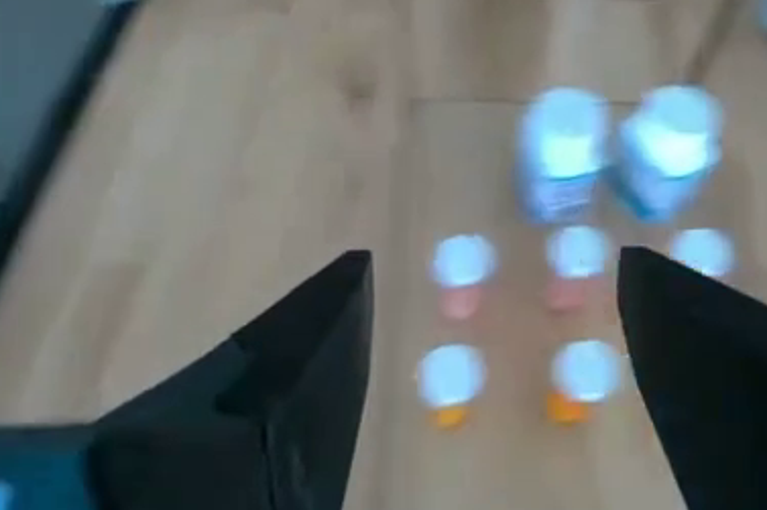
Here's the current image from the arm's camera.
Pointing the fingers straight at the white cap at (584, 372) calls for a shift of 5.7cm right and 14.3cm down.
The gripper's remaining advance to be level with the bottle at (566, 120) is 26.0cm.
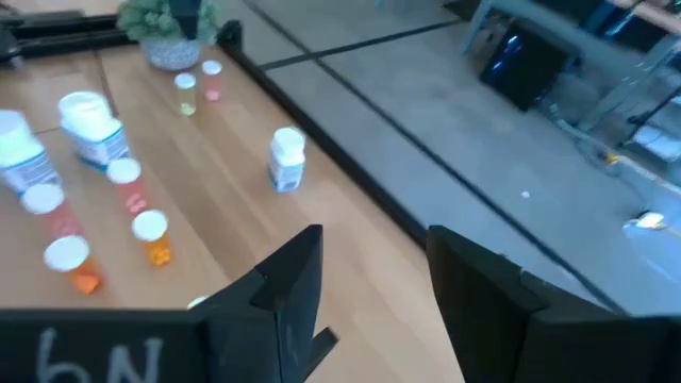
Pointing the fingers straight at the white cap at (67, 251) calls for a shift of 22.6cm left and 8.4cm down.
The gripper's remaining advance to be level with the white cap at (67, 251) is 13.6cm.
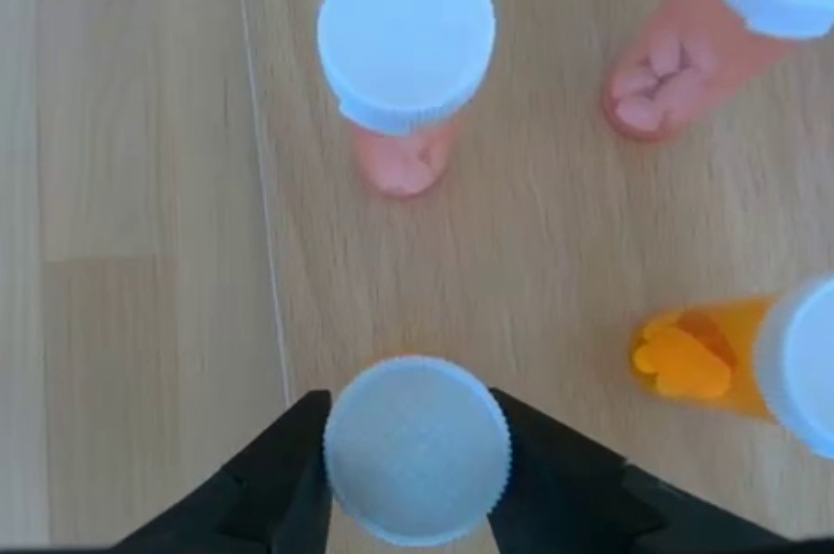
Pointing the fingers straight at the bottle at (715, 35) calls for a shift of 5.1cm right and 6.6cm up.
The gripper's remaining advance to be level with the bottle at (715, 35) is 1.5cm.
